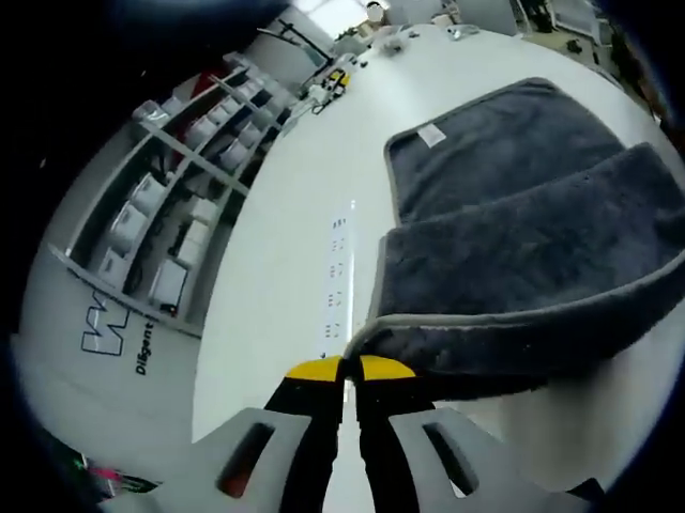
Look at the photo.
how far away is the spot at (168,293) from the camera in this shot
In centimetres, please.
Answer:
It's 148.5 centimeters away.
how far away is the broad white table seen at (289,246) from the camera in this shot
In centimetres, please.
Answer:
It's 43.1 centimeters away.
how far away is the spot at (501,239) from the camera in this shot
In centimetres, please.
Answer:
It's 16.3 centimeters away.
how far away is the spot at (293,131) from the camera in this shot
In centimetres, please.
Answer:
It's 95.4 centimeters away.
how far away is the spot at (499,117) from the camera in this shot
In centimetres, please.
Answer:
It's 21.0 centimeters away.
